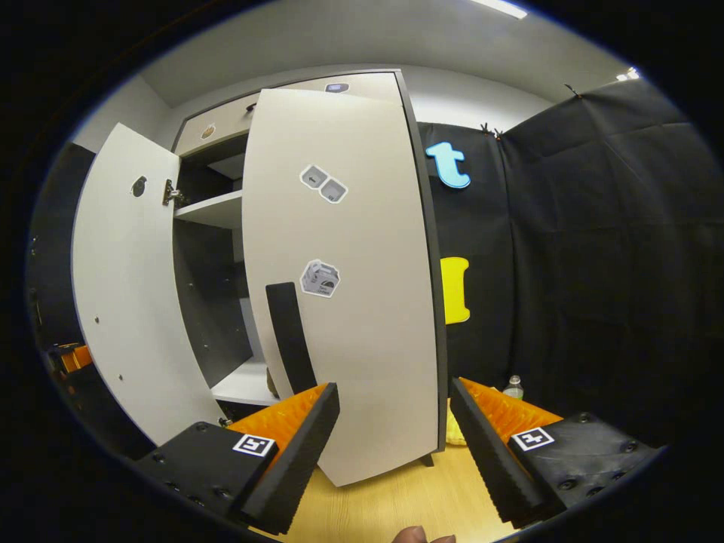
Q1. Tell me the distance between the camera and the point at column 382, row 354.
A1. 34.1 centimeters

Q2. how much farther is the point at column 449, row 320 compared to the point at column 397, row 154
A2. 68.9 centimeters

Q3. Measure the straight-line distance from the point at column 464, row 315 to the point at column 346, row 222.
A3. 93.2 centimeters

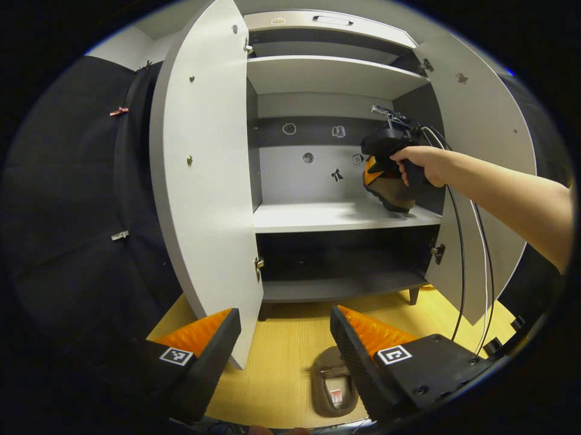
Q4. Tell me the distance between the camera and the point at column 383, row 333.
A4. 8.8 centimeters

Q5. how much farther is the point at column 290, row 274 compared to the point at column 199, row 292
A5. 36.7 centimeters

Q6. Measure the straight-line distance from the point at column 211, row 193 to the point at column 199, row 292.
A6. 11.7 centimeters

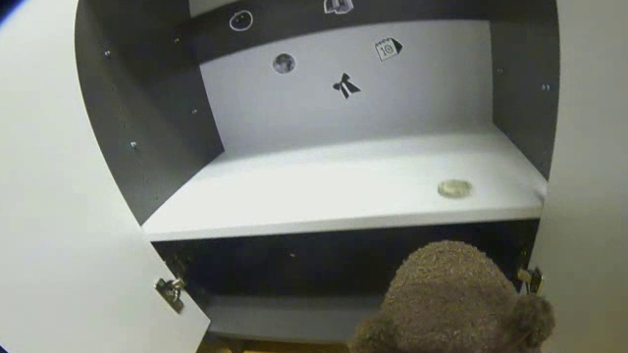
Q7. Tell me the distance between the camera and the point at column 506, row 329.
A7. 8.4 centimeters

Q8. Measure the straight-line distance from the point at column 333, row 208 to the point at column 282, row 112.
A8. 31.2 centimeters

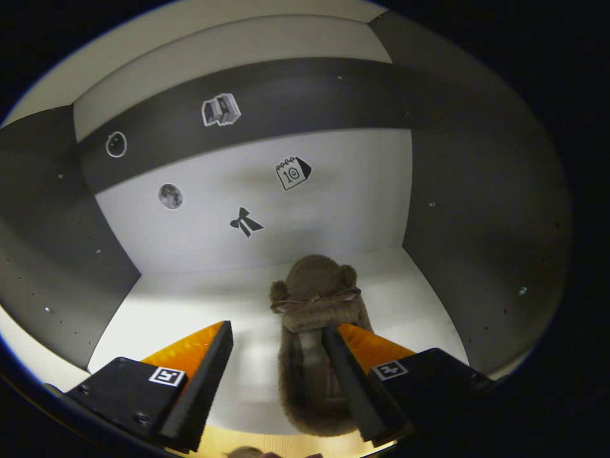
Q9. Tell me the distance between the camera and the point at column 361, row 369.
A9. 7.3 centimeters

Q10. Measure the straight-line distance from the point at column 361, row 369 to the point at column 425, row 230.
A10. 23.1 centimeters

